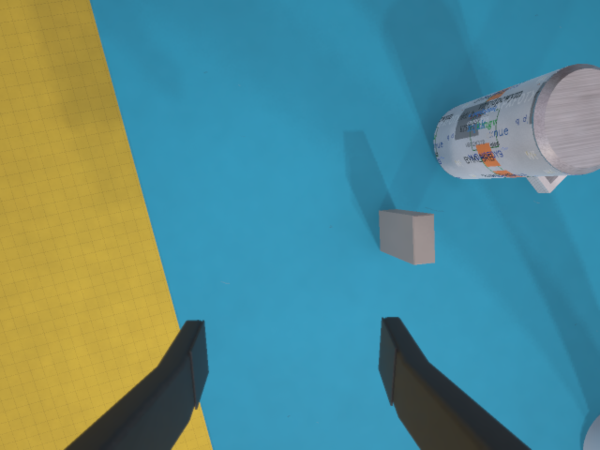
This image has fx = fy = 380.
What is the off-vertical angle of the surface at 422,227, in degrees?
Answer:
about 90 degrees
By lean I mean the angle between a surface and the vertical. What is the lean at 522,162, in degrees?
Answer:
about 0 degrees
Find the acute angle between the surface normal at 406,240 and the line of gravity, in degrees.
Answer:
about 90 degrees
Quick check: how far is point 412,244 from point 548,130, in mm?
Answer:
about 109 mm
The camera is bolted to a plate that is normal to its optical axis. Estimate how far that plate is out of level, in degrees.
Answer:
about 12 degrees
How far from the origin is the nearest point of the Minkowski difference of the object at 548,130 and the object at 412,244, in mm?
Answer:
about 55 mm
